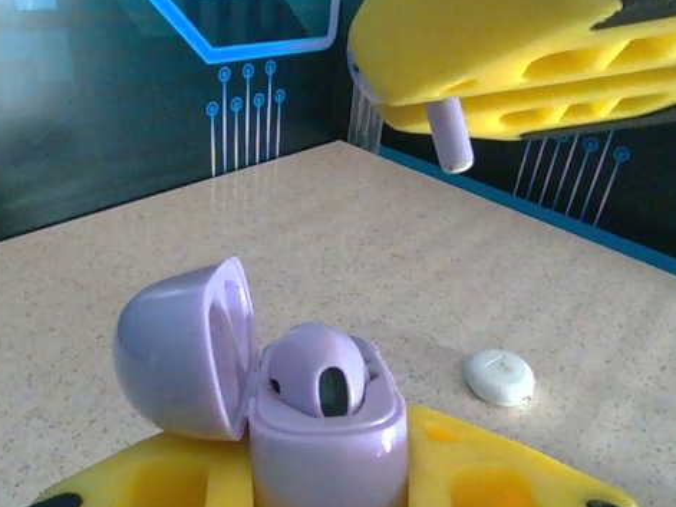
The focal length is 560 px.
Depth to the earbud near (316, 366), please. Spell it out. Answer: seven centimetres
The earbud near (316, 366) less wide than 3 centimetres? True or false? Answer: true
